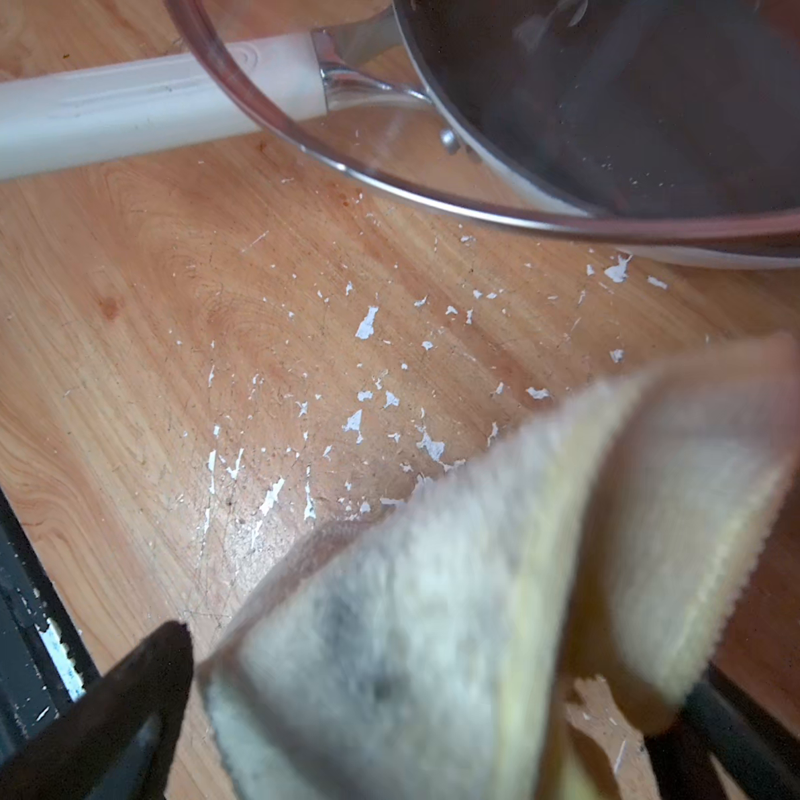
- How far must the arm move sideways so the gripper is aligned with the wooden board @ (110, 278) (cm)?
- 20.4 cm left
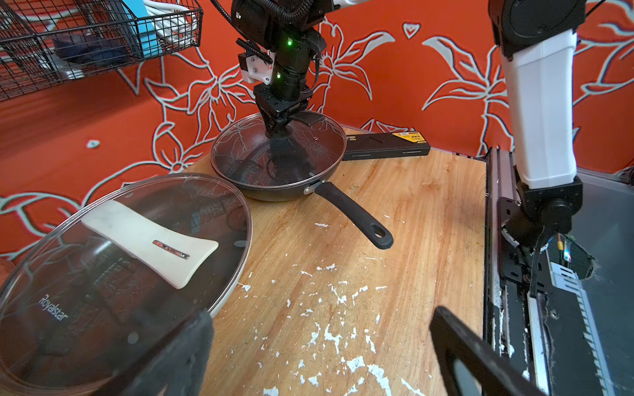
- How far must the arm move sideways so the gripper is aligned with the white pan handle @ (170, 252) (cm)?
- 16.9 cm left
